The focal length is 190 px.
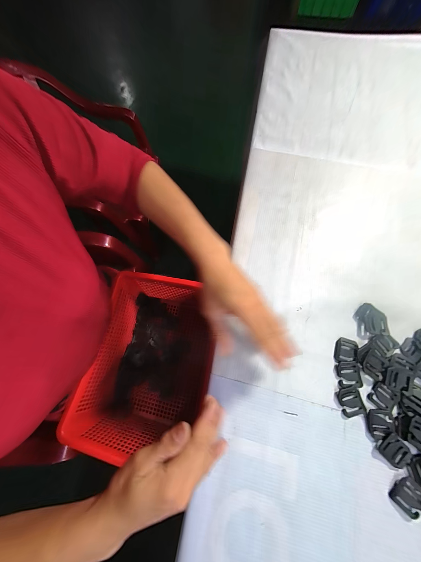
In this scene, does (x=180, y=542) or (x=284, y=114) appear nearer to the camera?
(x=180, y=542)

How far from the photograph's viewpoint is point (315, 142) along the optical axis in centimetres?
40.5

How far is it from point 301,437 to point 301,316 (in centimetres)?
15.7

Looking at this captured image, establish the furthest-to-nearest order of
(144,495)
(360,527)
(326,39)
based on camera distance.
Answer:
(326,39)
(360,527)
(144,495)

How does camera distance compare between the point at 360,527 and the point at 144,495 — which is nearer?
the point at 144,495

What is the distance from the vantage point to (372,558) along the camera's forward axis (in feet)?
0.70

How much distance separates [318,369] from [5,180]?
39.1cm

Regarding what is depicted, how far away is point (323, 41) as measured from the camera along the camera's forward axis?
1.707 feet

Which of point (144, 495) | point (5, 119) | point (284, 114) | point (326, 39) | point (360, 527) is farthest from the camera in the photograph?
point (326, 39)

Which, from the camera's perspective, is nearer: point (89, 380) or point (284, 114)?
point (89, 380)

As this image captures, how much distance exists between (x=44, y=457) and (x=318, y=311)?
55.4 cm

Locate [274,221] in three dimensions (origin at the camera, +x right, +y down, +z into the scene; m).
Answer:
(0.116, -0.108, 0.344)

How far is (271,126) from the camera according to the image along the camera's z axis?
16.54 inches

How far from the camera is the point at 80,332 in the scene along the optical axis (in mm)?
218

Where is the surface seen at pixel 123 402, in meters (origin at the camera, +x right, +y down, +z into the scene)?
(-0.187, 0.260, 0.406)

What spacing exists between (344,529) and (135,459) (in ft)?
0.85

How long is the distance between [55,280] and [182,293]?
9.92 inches

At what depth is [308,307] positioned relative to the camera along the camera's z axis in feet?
0.97

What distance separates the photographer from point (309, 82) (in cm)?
47.5

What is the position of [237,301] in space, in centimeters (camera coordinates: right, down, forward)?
(3.0, 2.3, 21.3)

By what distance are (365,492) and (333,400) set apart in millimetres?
100

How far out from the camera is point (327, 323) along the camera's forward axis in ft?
0.95

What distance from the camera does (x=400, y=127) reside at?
420 mm
